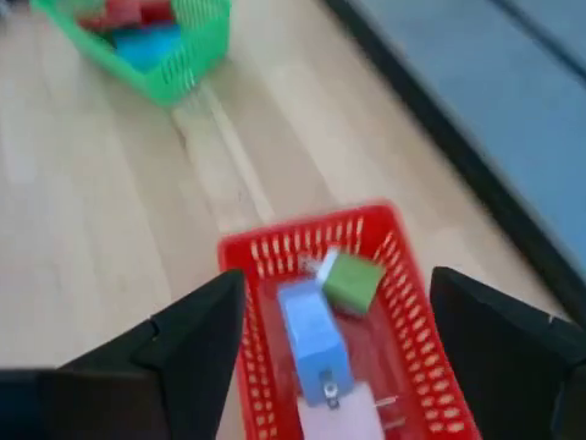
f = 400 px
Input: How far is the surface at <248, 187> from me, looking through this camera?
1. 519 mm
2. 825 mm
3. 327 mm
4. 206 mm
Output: 3
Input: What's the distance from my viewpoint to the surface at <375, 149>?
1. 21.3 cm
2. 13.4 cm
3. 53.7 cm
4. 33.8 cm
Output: 4
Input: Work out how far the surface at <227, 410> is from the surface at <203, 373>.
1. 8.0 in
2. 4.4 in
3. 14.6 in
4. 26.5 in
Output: 1
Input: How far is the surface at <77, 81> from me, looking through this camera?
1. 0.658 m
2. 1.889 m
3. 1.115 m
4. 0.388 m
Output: 4
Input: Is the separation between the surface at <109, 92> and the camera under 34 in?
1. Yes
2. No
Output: 1
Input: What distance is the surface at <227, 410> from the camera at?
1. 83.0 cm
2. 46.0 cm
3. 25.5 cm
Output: 3
